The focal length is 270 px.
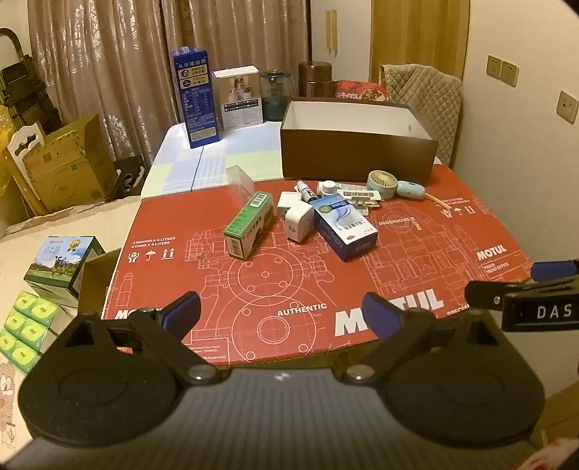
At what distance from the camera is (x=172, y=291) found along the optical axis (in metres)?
0.388

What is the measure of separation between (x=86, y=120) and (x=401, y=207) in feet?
4.474

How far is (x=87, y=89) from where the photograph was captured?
1.285 m

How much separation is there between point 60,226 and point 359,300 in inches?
50.03

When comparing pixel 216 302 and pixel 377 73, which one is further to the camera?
pixel 377 73

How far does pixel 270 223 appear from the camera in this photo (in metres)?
0.492

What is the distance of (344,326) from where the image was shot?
0.337 meters

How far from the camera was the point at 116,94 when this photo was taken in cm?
139.7

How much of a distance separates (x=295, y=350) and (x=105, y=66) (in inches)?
74.84

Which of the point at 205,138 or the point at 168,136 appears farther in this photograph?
the point at 168,136

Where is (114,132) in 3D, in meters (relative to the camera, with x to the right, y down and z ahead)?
(-1.190, -0.686, 1.554)

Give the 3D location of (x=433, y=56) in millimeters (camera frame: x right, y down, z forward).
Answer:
(626, -717, 814)

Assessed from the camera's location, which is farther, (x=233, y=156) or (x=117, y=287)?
(x=233, y=156)

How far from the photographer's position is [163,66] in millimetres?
1330

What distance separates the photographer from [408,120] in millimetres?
658

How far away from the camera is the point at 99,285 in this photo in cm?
65.0

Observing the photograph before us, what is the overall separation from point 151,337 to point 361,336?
0.308 metres
